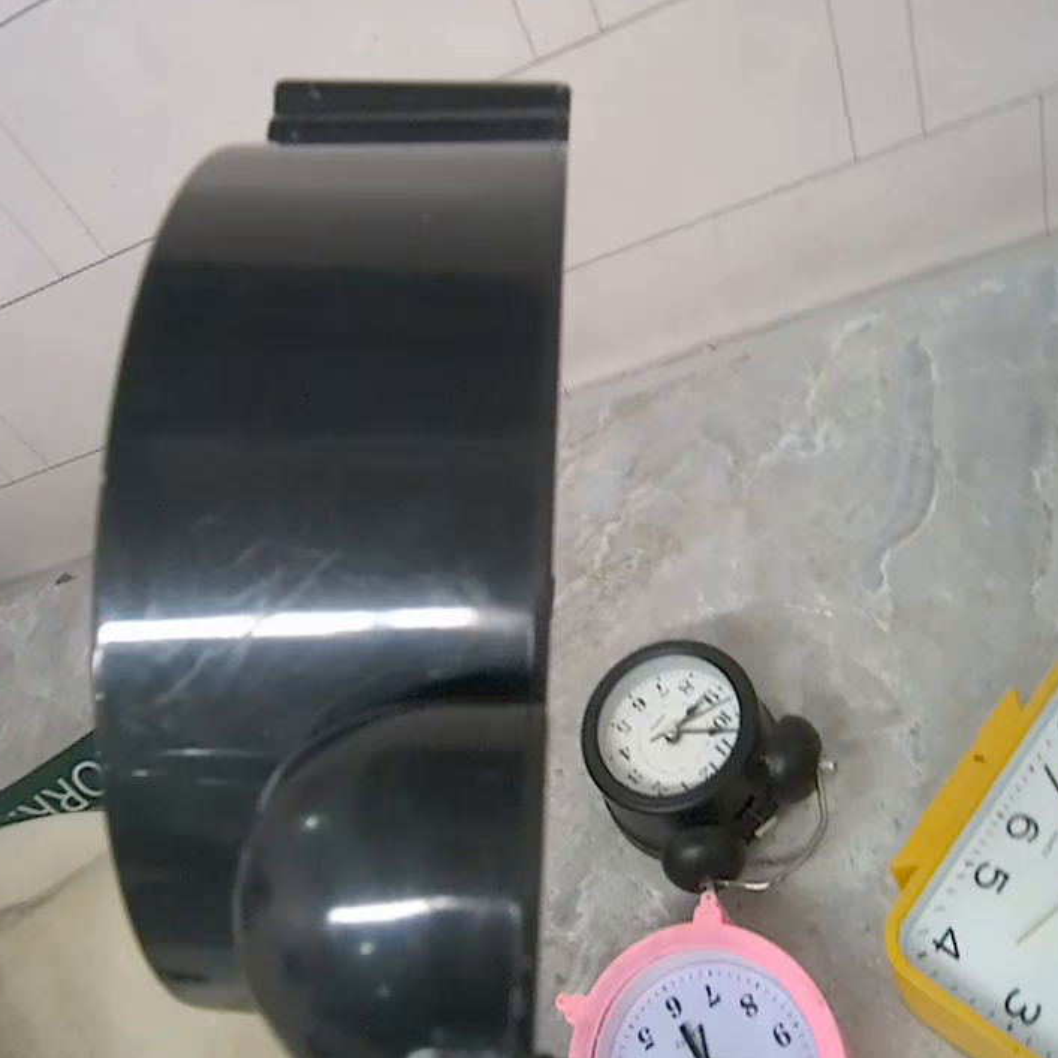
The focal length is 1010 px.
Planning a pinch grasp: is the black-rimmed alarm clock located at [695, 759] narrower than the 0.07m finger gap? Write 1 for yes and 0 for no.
0
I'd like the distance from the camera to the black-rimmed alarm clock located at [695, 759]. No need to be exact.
0.45m
